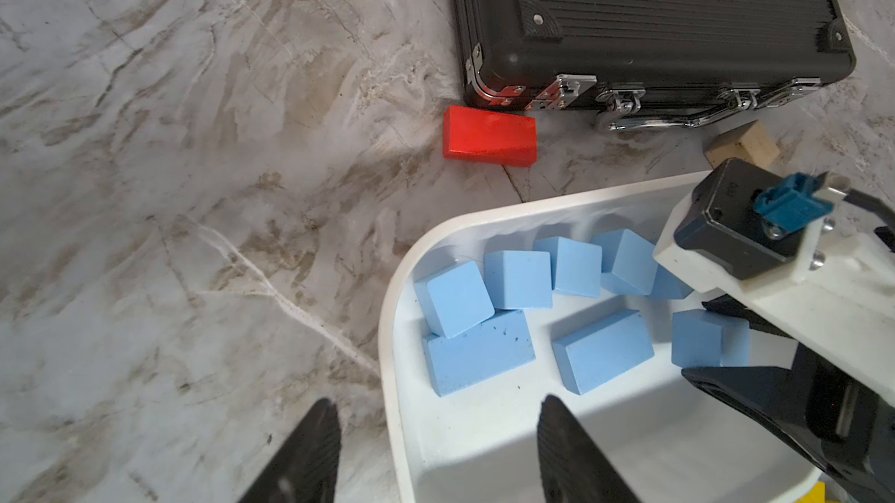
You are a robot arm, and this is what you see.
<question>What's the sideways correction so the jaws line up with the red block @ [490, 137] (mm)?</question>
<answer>32 millimeters to the right.</answer>
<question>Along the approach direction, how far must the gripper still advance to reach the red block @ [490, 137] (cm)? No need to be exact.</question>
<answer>Approx. 17 centimeters.</answer>
